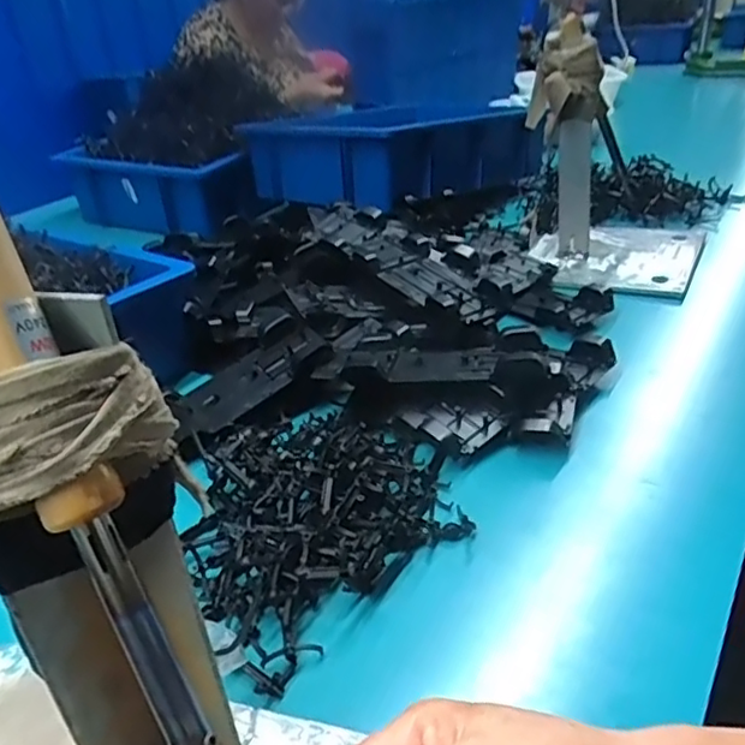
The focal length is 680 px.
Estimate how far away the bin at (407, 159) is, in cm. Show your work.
Endpoints: (252, 166), (542, 149)
Physical size ≈ 43.1 cm
Size in pixels = √((542 - 252)² + (166 - 149)²) = 290 px
Distance = focal length × physical size / size in pixels = 680 × 43.1 / 290 = 101.1 cm
